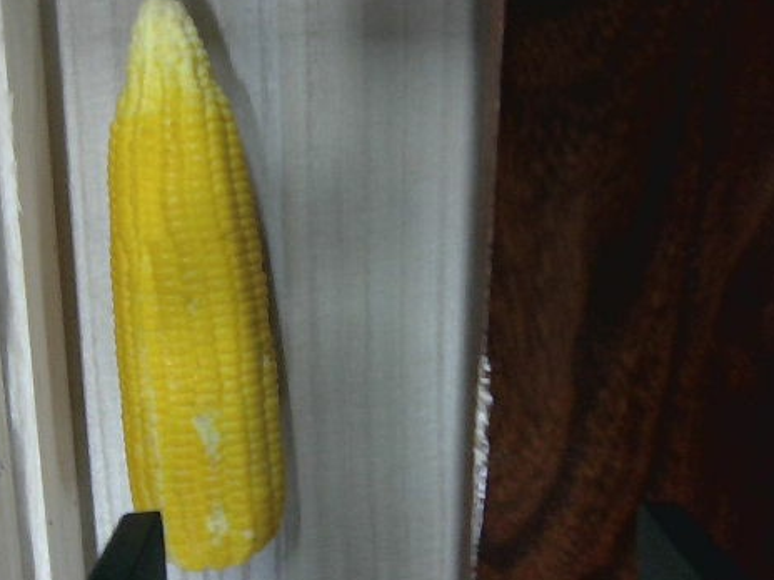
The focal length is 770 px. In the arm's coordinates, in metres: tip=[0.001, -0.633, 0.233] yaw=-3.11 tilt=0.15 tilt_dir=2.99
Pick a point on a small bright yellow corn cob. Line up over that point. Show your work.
Small bright yellow corn cob: pixel (194, 344)
Going straight down, the gripper lands at: (321, 362)
Error right in the image ≈ -0.043 m
Error up in the image ≈ 0.019 m
Image right, in the arm's axes = (cos(yaw), sin(yaw)) = (cos(-3.11), sin(-3.11)) = (-1.000, -0.032)
Image up, in the arm's axes = (-sin(yaw), cos(yaw)) = (0.032, -1.000)
Move = error right * image right + error up * image up = -0.043 * (-1.000, -0.032) + 0.019 * (0.032, -1.000) = (0.044, -0.018) m
Goal = tip + move = (0.001, -0.633) + (0.044, -0.018) = (0.045, -0.651) m
Distance to move = sqrt(0.044^2 + (-0.018)^2) = 0.048 m
Lined up before moving (within 0.02 m)? 0.048 >= 0.02, so no
